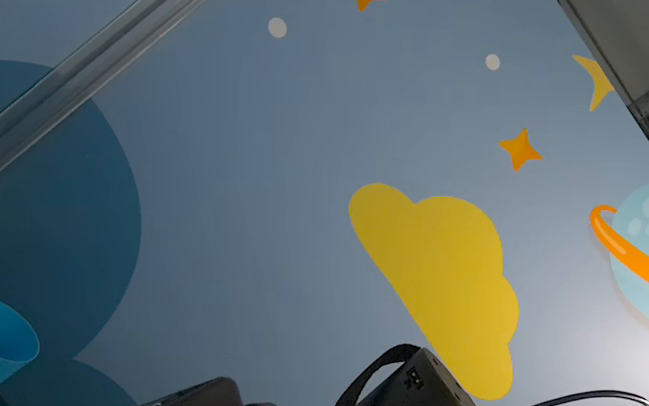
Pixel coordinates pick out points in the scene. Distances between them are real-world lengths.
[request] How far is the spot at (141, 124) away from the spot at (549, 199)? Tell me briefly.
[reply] About 0.590 m.
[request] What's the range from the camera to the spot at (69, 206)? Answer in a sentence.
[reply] Its depth is about 0.874 m.
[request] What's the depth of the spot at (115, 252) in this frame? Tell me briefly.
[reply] Somewhere near 0.856 m.
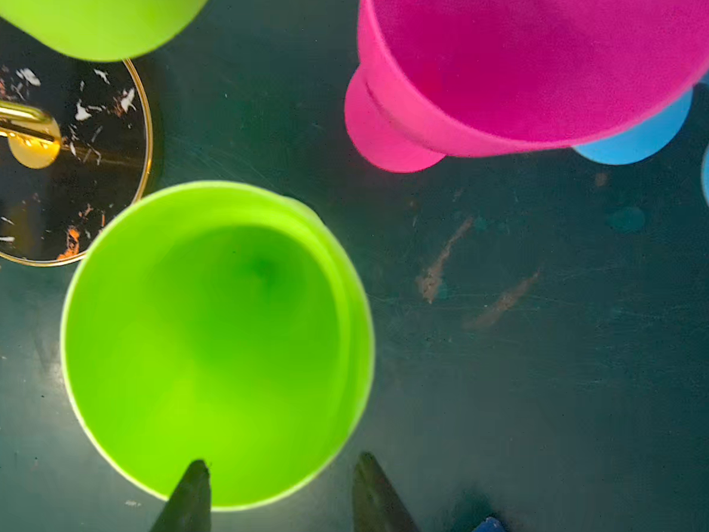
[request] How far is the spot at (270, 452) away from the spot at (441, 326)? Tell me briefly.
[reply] About 0.178 m.
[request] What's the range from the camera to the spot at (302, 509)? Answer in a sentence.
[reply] Its depth is about 0.293 m.
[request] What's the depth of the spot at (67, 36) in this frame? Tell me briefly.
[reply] Somewhere near 0.096 m.
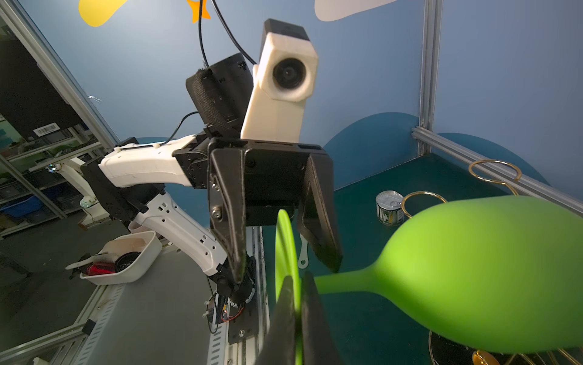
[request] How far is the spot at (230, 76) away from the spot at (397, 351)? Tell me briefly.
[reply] About 0.513 m.
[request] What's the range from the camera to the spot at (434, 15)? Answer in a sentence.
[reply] Its depth is about 0.613 m.
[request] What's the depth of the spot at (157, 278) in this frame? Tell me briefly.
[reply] Somewhere near 0.679 m.
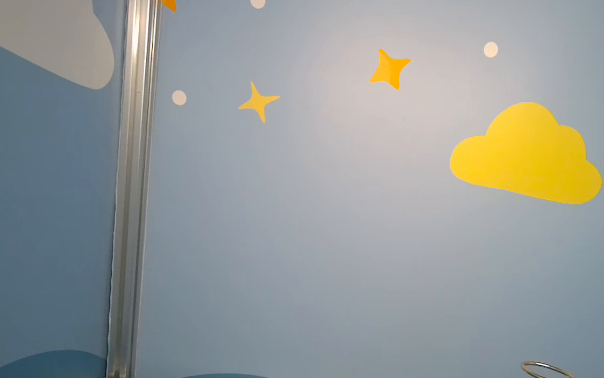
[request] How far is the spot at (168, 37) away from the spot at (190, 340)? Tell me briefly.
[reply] About 0.428 m.
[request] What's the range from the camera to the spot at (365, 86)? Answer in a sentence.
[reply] Its depth is about 0.576 m.
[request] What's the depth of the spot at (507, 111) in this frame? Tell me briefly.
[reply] Somewhere near 0.560 m.
